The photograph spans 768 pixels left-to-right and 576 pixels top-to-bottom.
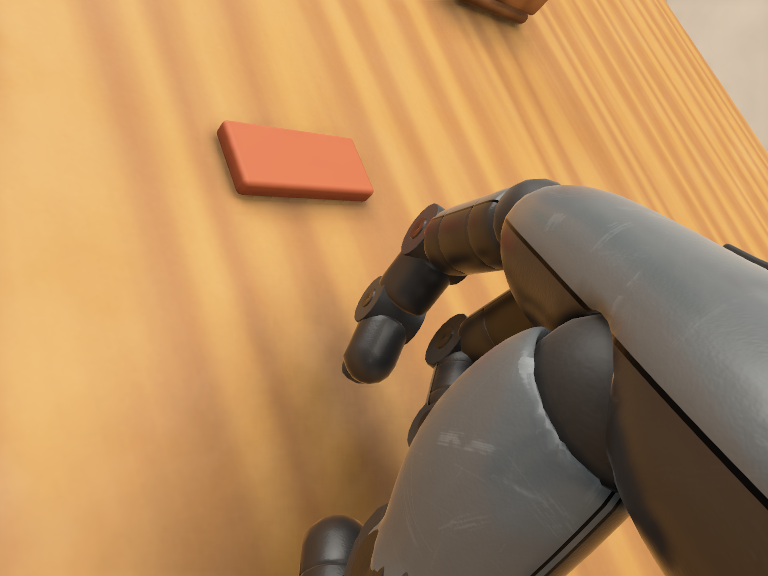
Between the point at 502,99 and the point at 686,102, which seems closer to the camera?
the point at 502,99

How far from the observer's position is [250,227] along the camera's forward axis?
0.707ft

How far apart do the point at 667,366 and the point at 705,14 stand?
1946 millimetres

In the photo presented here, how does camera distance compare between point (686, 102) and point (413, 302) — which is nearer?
point (413, 302)

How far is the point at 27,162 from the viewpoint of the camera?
177mm

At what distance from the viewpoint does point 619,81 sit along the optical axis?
555 millimetres

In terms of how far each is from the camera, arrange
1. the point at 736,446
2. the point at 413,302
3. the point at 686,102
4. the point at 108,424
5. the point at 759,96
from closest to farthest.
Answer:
the point at 736,446, the point at 108,424, the point at 413,302, the point at 686,102, the point at 759,96

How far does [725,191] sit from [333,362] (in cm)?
51.7

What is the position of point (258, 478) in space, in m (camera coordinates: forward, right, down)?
(0.173, -0.034, 0.052)

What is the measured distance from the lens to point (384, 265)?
24.8 centimetres

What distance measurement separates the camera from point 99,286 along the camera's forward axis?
17.2 cm

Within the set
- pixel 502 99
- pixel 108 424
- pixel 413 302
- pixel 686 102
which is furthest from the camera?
pixel 686 102

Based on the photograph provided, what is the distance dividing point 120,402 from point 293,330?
6.0cm

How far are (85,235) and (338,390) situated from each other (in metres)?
0.088

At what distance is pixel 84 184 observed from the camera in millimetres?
185

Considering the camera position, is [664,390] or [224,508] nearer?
[664,390]

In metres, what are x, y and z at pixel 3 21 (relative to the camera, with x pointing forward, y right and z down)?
(0.196, -0.118, -0.082)

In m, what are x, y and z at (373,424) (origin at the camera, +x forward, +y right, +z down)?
(0.206, -0.003, 0.044)

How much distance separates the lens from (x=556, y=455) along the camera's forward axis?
0.082 metres

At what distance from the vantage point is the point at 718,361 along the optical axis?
0.067 meters

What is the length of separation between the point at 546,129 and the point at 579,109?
72 mm

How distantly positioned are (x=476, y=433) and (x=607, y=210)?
4.5cm

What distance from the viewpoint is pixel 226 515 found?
0.534 ft
